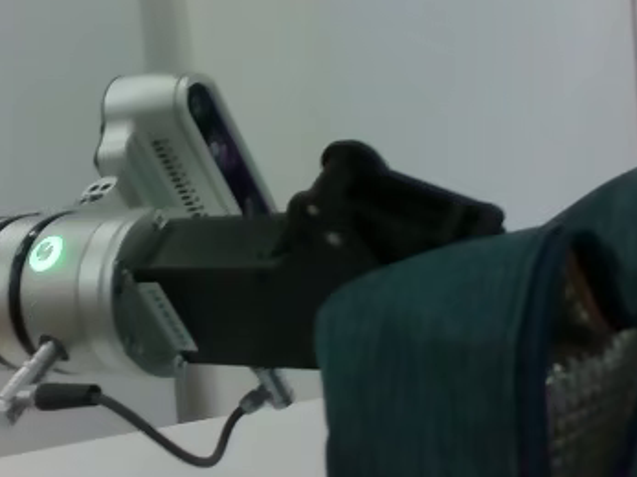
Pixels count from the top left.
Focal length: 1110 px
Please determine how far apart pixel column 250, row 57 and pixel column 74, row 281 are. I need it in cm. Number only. 89.9
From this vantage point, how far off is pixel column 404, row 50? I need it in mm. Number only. 934
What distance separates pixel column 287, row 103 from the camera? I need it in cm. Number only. 114.6
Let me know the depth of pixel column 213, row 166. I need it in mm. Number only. 414
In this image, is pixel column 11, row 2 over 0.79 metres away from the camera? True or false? True
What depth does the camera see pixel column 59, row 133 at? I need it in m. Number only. 1.395
